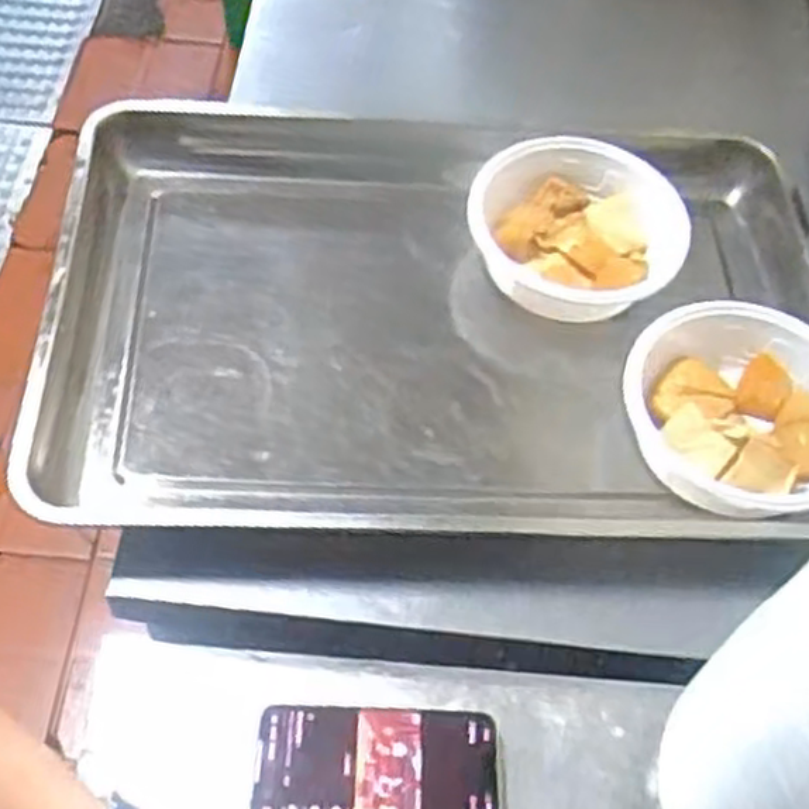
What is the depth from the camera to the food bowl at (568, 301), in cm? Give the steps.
Edge pixels: (467, 226), (692, 226)
Actual span across the line of sight ≈ 17.8 cm
Span in pixels = 692 − 467 = 225 px
Focal length ≈ 1030 px
Depth = focal length × actual span / span in pixels = 1030 × 17.8 / 225 = 81.5 cm
